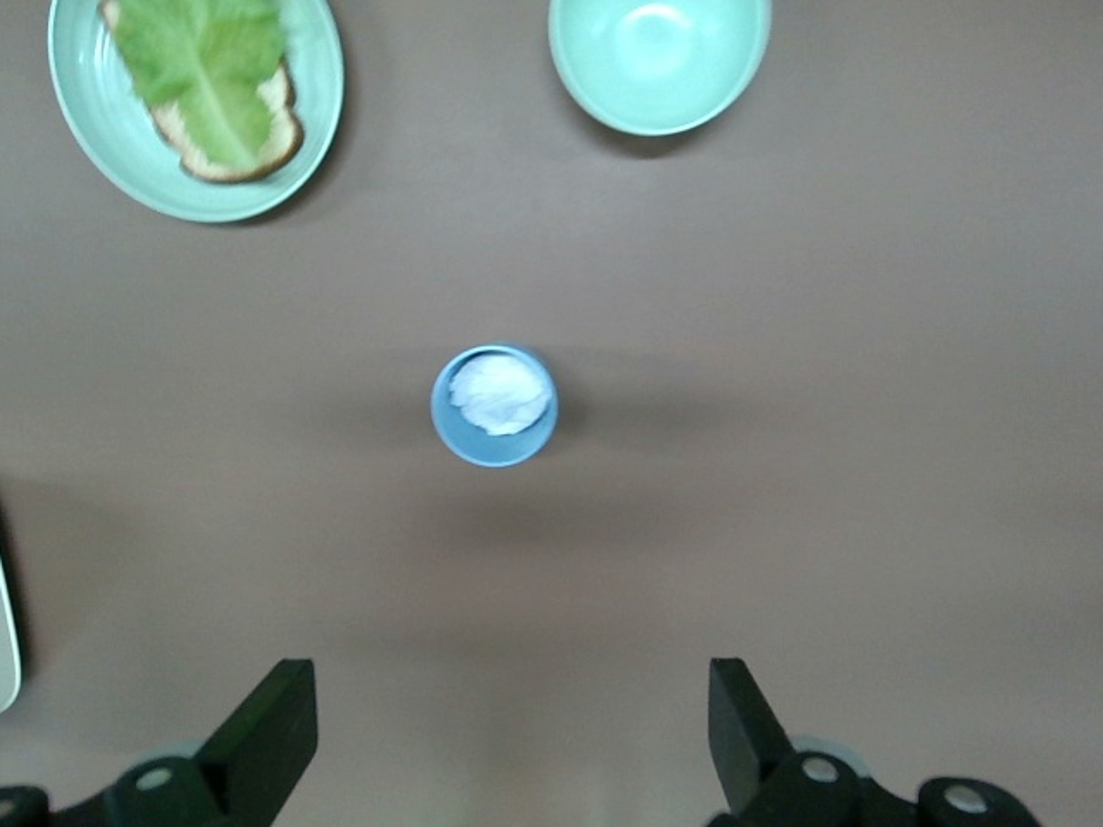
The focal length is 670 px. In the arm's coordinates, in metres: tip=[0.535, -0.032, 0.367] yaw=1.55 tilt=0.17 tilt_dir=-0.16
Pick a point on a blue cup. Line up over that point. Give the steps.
Blue cup: pixel (492, 452)
Going straight down, the gripper lands at: (553, 391)
Offset right in the picture ~ -0.045 m
Offset up in the picture ~ -0.044 m
Picture right, in the arm's axes = (cos(yaw), sin(yaw)) = (cos(1.55), sin(1.55)) = (0.021, 1.000)
Picture up, in the arm's axes = (-sin(yaw), cos(yaw)) = (-1.000, 0.021)
Move = offset right * picture right + offset up * picture up = -0.045 * (0.021, 1.000) + (-0.044) * (-1.000, 0.021) = (0.043, -0.046) m
New position = tip + move = (0.535, -0.032) + (0.043, -0.046) = (0.578, -0.078) m
Length of the move = sqrt(0.043**2 + (-0.046)**2) = 0.063 m
Lined up already (within 0.02 m)? 0.063 >= 0.02, so no
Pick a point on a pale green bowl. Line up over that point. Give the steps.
Pale green bowl: pixel (652, 68)
Going straight down, the gripper lands at: (553, 391)
Offset right in the picture ~ 0.071 m
Offset up in the picture ~ 0.221 m
Picture right, in the arm's axes = (cos(yaw), sin(yaw)) = (cos(1.55), sin(1.55)) = (0.021, 1.000)
Picture up, in the arm's axes = (-sin(yaw), cos(yaw)) = (-1.000, 0.021)
Move = offset right * picture right + offset up * picture up = 0.071 * (0.021, 1.000) + 0.221 * (-1.000, 0.021) = (-0.220, 0.076) m
New position = tip + move = (0.535, -0.032) + (-0.220, 0.076) = (0.315, 0.044) m
Length of the move = sqrt((-0.220)**2 + 0.076**2) = 0.233 m
Lined up already (within 0.02 m)? 0.233 >= 0.02, so no
